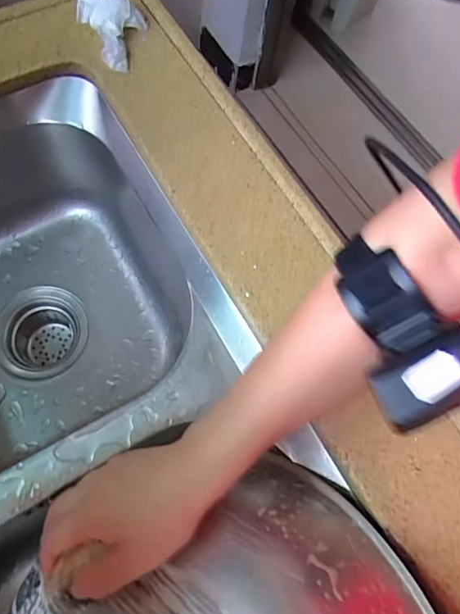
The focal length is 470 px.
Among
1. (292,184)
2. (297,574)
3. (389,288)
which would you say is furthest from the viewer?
(292,184)

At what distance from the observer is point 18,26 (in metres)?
0.438

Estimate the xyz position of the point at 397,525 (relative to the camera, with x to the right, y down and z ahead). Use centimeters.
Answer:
(10.9, 14.3, 32.3)

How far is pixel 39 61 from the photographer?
0.428m

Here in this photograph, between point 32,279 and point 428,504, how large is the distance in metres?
0.462

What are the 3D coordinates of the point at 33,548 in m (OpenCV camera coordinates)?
(-0.191, 0.233, 0.456)

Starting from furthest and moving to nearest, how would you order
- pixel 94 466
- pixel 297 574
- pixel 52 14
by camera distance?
pixel 52 14 > pixel 94 466 > pixel 297 574

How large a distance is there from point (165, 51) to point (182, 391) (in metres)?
0.325

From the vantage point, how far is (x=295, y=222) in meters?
0.397

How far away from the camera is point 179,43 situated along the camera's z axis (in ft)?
1.465

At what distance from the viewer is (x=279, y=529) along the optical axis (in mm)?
297

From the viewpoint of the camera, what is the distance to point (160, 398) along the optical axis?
371 millimetres

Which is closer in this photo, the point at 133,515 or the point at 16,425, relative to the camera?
the point at 133,515

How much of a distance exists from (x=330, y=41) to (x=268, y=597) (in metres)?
1.776

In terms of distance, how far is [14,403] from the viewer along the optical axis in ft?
1.628

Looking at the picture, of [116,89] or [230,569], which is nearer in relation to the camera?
[230,569]

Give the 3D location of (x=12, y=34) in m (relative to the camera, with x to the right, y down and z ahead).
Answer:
(-0.210, -0.264, 0.434)

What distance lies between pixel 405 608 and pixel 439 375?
0.144 metres

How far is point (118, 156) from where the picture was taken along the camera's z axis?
44.2 centimetres

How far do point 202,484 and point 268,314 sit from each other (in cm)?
13.6

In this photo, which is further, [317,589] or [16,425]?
[16,425]

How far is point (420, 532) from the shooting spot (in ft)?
1.060

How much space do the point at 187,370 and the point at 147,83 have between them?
269 mm
